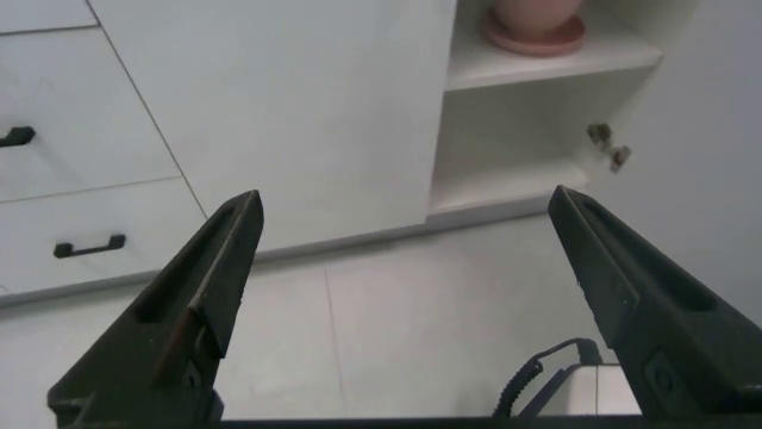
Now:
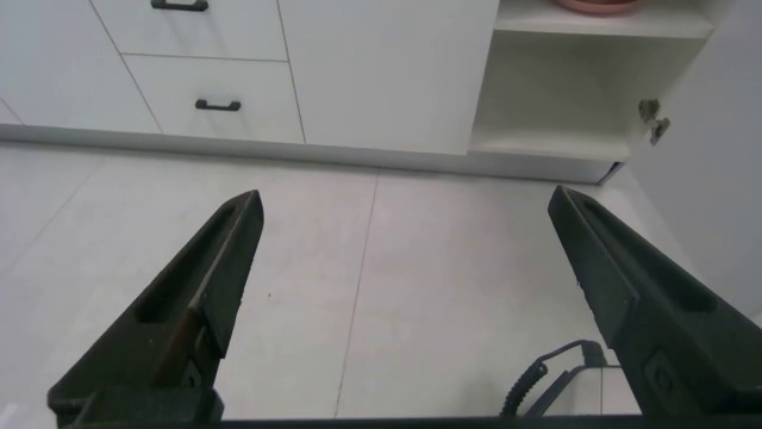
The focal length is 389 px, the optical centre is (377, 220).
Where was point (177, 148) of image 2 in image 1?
[44, 295]
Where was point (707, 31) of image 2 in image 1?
[657, 58]
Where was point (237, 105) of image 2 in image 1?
[120, 240]
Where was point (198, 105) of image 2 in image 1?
[59, 253]
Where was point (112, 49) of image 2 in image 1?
out of view
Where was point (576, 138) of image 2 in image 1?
[530, 173]
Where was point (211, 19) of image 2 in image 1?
[44, 148]
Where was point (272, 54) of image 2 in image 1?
[155, 172]
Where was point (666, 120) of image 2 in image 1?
[625, 148]
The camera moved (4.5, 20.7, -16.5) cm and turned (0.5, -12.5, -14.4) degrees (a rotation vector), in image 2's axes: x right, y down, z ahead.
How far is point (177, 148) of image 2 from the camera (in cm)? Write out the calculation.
Match in image 1: (44, 295)
Lens distortion: small
Corrected for the turn = (44, 295) rotated by (-0.5, 12.5, 14.4) degrees = (162, 224)
Disparity in y = 224 - 148 = 76 px
Pixels from centre = 224 - 220 = 4 px
Depth = (focal length · move down - pixels from centre · move ahead) / disparity = (389 · 20.7 - 4 · (-16.5)) / 76 = (8052.3 - (-66)) / 76 = 8118.3 / 76 = 106.8 cm
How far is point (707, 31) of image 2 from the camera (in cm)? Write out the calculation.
Match in image 1: (657, 58)
Lens distortion: too large to triangulate
Depth ≈ 65.5 cm
